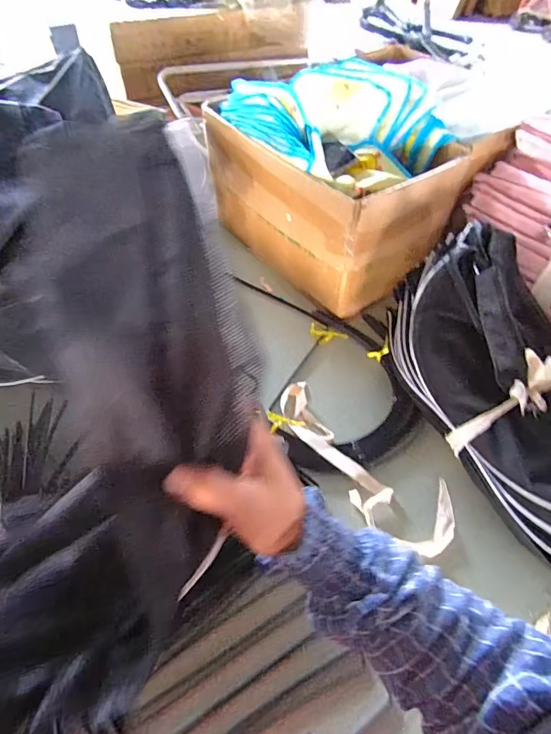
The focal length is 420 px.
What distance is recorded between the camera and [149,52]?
141.3 cm

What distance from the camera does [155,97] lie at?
1.467 m

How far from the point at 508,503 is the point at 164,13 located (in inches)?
67.39

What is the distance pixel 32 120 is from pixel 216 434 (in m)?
0.964

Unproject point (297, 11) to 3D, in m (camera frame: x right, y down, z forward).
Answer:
(0.081, -1.327, 1.590)

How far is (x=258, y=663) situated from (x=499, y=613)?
0.414 m

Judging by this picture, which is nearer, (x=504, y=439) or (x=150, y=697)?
(x=150, y=697)

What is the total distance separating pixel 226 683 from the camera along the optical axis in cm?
57.6

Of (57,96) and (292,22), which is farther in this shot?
(292,22)

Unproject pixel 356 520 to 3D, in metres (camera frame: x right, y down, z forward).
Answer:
(0.138, 0.264, 0.704)

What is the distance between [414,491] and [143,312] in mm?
647

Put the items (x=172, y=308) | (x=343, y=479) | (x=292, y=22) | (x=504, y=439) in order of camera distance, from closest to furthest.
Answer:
(x=172, y=308) → (x=504, y=439) → (x=343, y=479) → (x=292, y=22)

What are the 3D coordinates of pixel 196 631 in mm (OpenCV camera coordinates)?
(-115, 385, 598)

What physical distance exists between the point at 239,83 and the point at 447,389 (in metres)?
0.799

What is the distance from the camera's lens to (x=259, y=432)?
0.302m

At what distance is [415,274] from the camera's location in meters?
0.857

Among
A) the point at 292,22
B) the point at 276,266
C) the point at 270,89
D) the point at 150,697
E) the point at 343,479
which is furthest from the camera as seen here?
the point at 292,22

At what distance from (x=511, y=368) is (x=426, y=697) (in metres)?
0.531

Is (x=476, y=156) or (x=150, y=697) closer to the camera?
(x=150, y=697)

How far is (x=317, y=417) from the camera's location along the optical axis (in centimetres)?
84.5

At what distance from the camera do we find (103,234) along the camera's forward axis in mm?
227

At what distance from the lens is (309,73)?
1.007 m

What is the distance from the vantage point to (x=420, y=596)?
29.4 cm
